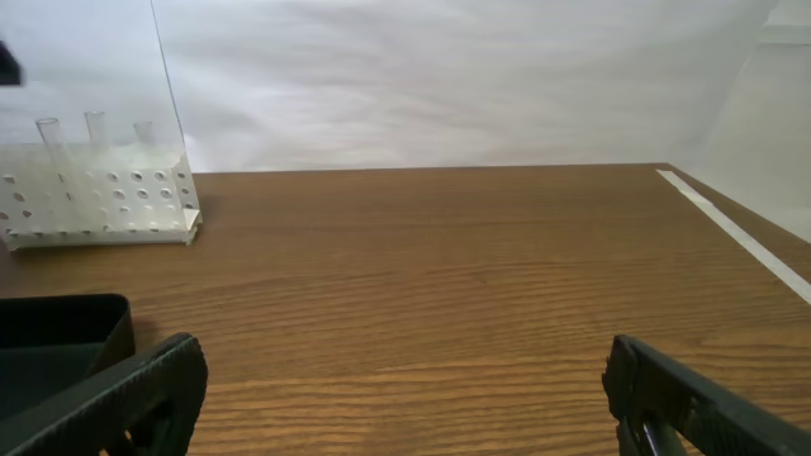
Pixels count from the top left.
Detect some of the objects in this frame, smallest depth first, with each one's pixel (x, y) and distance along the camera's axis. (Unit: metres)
1. black plastic bin: [50, 345], 0.314 m
2. white perforated rack: [72, 194], 0.402 m
3. clear glass test tube: [95, 120], 0.533 m
4. clear glass test tube: [50, 129], 0.535 m
5. clear glass test tube: [143, 131], 0.544 m

